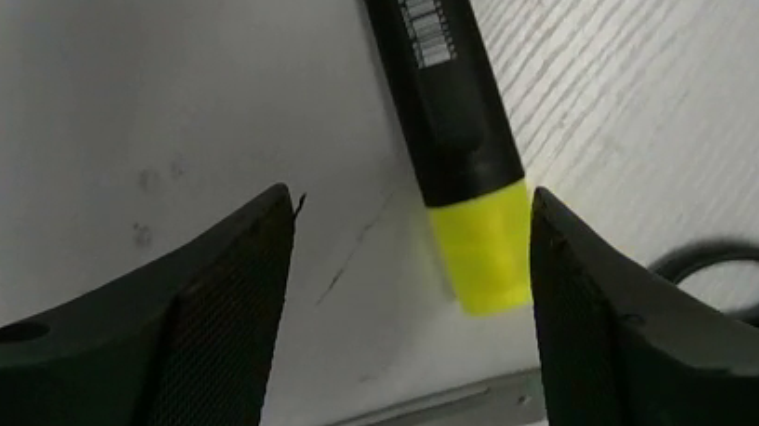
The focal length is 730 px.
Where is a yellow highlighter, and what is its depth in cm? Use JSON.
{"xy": [451, 112], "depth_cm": 18.3}
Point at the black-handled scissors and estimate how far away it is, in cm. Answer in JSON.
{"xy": [508, 400], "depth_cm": 20.9}
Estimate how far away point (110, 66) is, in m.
0.19
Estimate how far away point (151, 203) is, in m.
0.19
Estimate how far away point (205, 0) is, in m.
0.19
